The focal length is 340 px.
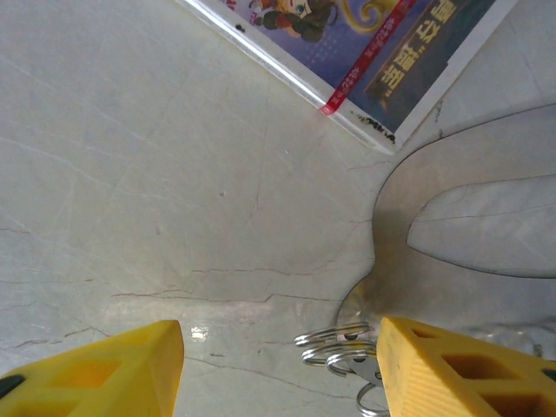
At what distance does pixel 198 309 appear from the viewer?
11.0 centimetres

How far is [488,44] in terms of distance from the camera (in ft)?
0.288

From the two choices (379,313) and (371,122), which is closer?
(371,122)

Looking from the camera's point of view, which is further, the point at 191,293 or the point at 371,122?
the point at 191,293

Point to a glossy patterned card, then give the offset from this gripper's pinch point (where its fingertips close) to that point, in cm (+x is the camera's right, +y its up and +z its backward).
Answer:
(373, 43), offset (2.0, 7.0, 2.2)

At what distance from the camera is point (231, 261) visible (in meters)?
0.105

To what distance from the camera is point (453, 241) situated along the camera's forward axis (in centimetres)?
10.1

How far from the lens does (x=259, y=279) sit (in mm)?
106

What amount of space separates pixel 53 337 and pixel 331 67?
121 mm

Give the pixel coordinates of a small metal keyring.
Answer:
(334, 347)

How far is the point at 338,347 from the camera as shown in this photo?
11.1cm

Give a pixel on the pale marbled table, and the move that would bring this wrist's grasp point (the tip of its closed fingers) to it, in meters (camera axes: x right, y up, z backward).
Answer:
[174, 191], offset (-0.031, 0.040, -0.008)

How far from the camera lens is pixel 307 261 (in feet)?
0.342

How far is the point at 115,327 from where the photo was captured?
11.3 centimetres

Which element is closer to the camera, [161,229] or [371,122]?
[371,122]

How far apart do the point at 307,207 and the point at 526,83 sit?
0.067 meters

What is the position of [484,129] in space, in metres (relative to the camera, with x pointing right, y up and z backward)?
(0.058, 0.022, -0.093)

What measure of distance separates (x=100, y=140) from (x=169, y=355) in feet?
0.205

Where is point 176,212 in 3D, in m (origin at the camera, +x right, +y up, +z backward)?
(-0.029, -0.001, -0.102)

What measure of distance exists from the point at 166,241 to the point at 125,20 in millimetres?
62
